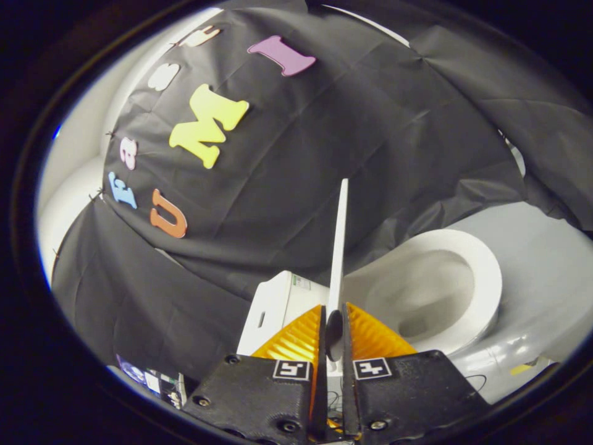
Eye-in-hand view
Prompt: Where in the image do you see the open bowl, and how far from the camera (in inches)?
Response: (422,296), 18.6 inches

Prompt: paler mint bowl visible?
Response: no

